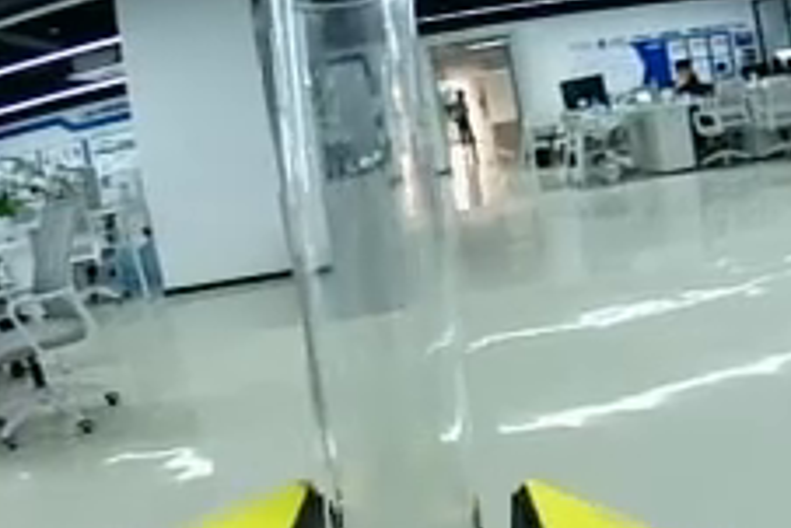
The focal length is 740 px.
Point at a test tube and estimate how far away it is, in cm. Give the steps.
Position in the image: (355, 99)
Edges: (321, 416), (463, 400)
Size in pixels = sqrt((463 - 321)^2 + (416 - 400)^2) = 143 px
Real size ≈ 2.1 cm
Depth = focal length * real size / size in pixels = 740 * 2.1 / 143 = 10.9 cm
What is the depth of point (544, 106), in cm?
545.9
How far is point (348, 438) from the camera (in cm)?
10.3
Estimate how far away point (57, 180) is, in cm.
455.2
